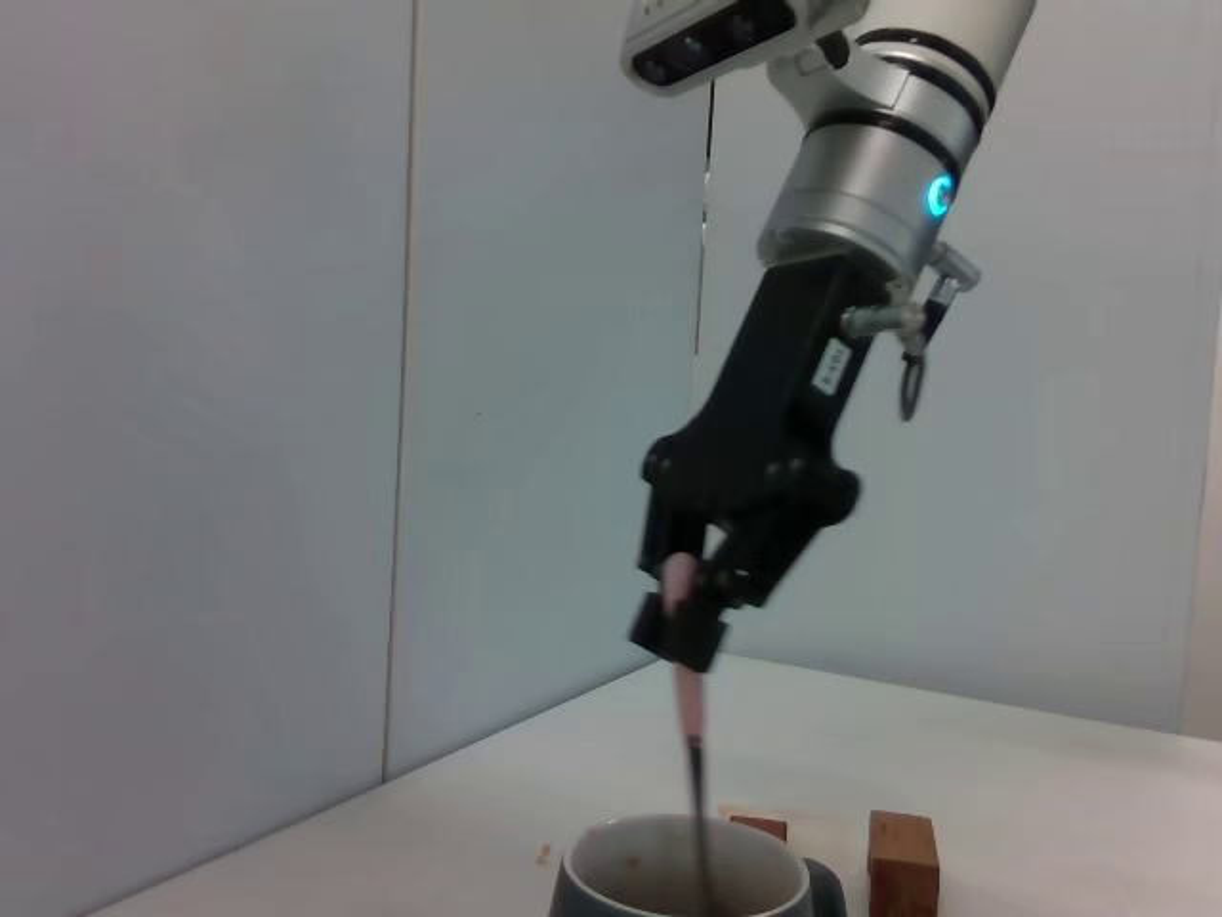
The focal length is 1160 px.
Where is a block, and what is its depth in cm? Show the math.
Pixel: (905, 874)
Edges: (867, 864), (938, 864)
Span in the image = 938 − 867 = 71 px
Physical span ≈ 3.1 cm
Distance = focal length × physical span / span in the image = 1160 × 3.1 / 71 = 50.6 cm
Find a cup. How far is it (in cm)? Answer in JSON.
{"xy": [631, 864], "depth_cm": 39.4}
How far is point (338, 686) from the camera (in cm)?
63.4
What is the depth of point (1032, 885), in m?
0.578
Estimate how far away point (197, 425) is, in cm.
53.6
